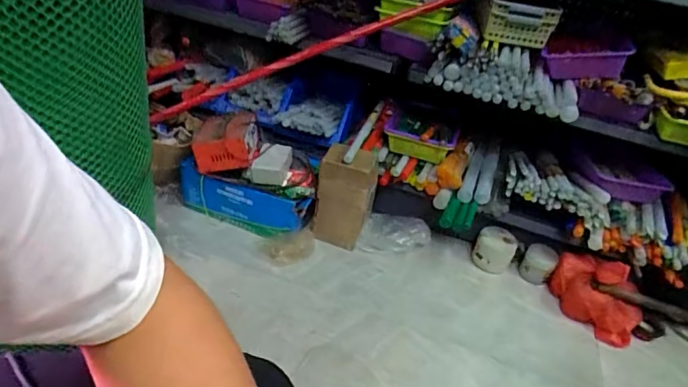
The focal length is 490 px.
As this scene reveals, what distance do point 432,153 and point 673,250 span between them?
586mm

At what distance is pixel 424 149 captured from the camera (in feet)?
4.175

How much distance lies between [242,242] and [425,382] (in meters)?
0.549

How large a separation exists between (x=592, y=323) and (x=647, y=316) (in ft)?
0.525

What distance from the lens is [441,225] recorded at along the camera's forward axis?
128.7cm

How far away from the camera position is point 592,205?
3.655ft

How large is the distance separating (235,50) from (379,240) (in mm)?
636

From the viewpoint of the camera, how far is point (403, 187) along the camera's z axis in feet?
4.299

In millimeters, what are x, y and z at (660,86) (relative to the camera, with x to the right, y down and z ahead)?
(656, -222, 1007)

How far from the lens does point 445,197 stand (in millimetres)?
1263

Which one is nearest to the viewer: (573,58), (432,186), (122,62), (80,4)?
(80,4)

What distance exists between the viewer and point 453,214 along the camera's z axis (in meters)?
1.269

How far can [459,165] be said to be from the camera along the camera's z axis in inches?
50.98

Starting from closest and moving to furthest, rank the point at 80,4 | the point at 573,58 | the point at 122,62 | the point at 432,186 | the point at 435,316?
the point at 80,4 < the point at 122,62 < the point at 573,58 < the point at 435,316 < the point at 432,186

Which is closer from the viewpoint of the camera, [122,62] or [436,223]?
[122,62]

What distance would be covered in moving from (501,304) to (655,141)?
1.633 ft

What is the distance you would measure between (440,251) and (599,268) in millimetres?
381

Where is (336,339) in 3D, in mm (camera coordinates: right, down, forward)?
(-16, 320, 1068)

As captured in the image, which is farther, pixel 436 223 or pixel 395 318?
pixel 436 223

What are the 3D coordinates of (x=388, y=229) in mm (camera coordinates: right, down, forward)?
(125, 100, 1364)

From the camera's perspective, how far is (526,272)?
1267 millimetres

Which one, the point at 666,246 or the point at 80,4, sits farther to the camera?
the point at 666,246

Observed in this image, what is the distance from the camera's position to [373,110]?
4.569 feet
